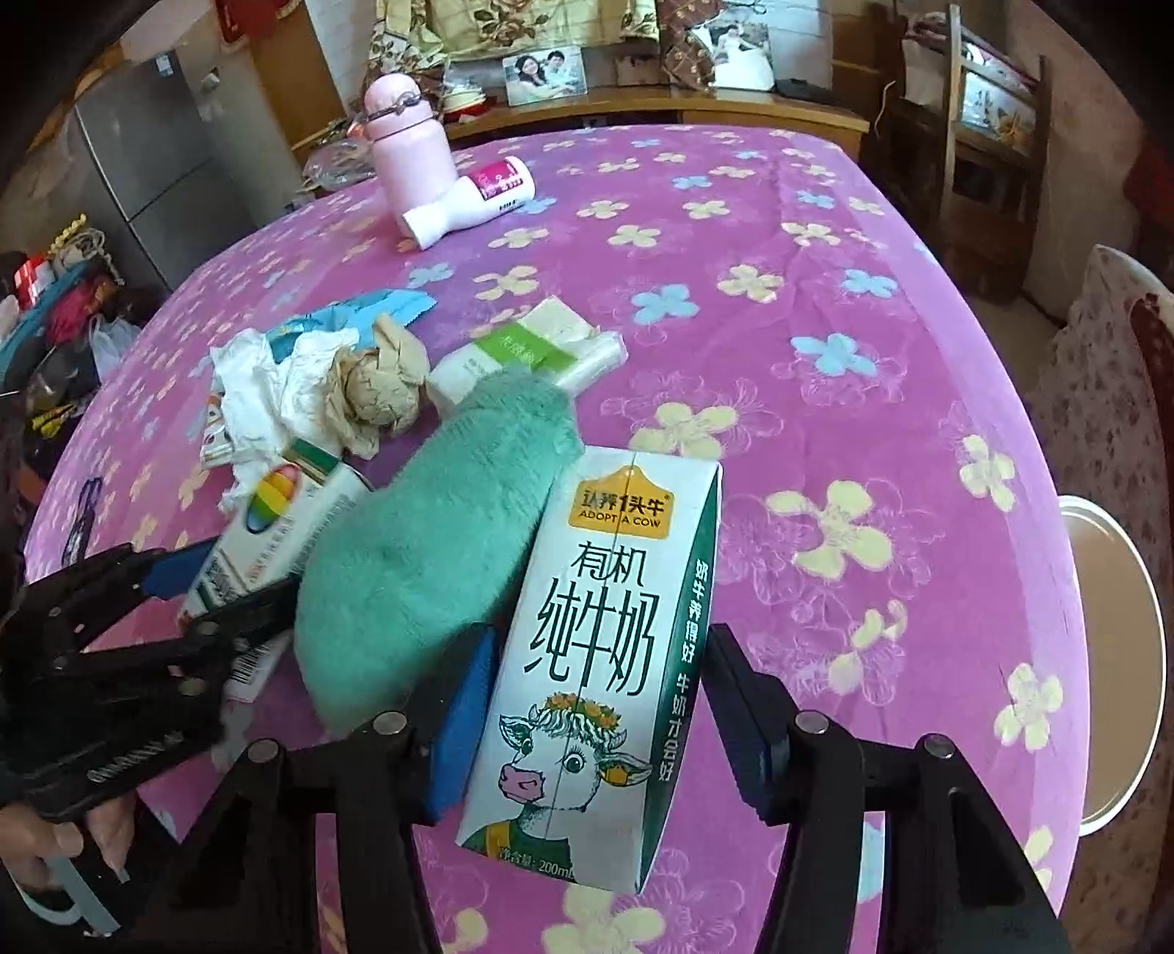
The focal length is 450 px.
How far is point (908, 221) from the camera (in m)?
0.865
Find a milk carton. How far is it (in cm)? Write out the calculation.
Location: (609, 558)
Opposite edges: (507, 636), (696, 686)
Size in pixels = sqrt((696 - 507)**2 + (686 - 636)**2) = 196 px
Actual size ~ 4.6 cm
Distance from the camera = focal length * actual size / size in pixels = 450 * 4.6 / 196 = 10.6 cm
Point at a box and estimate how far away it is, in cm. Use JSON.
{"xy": [308, 505], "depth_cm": 14.5}
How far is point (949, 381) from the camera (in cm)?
17.5
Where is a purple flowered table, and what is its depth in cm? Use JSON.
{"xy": [806, 257], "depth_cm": 23.9}
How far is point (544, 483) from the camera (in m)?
0.123
